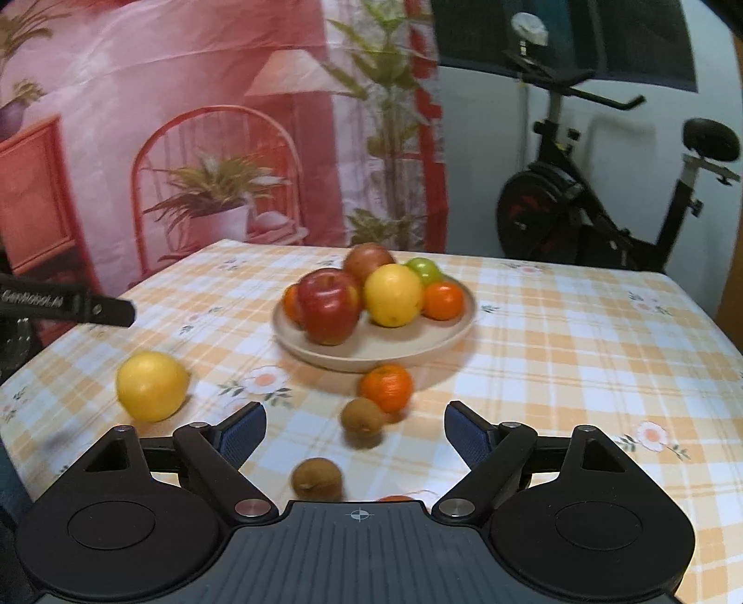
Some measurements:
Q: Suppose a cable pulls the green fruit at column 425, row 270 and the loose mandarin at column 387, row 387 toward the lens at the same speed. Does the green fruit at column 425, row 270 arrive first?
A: No.
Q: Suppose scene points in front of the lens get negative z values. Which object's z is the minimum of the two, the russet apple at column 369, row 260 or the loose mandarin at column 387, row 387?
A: The russet apple.
